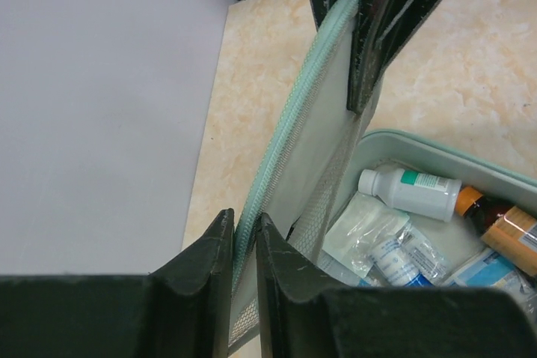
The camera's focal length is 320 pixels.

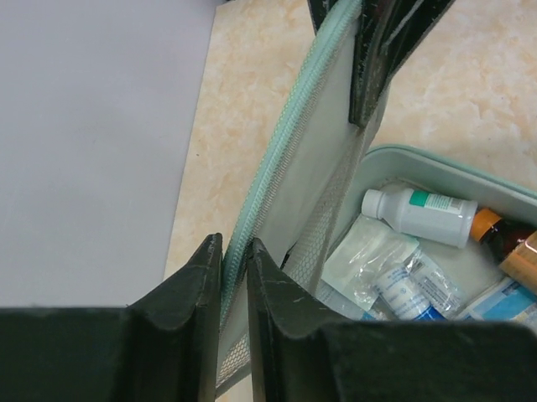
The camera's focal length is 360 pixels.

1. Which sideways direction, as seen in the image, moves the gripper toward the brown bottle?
right
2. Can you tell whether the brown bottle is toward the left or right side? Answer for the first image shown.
right
